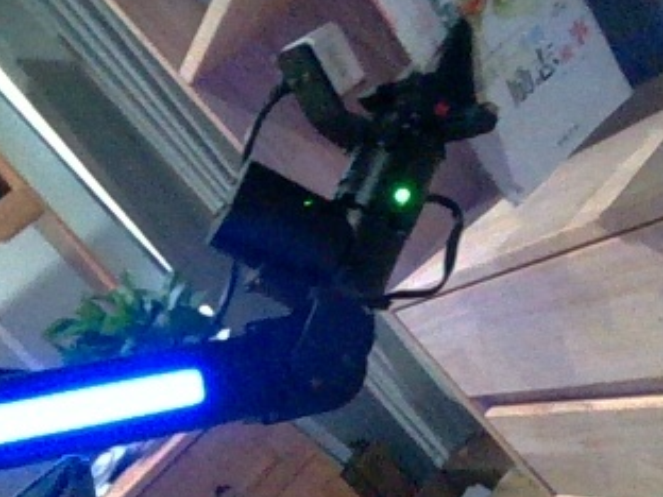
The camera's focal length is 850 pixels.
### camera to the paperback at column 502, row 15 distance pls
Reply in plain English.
The depth is 703 mm.

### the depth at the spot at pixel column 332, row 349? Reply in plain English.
The depth is 478 mm.

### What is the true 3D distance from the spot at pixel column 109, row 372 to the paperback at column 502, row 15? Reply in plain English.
About 442 mm.

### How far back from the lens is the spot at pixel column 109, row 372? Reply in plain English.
Maybe 455 mm.

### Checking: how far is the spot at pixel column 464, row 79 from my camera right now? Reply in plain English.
Maybe 543 mm.

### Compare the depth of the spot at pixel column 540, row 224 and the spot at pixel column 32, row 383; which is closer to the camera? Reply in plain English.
The spot at pixel column 32, row 383 sits closer.

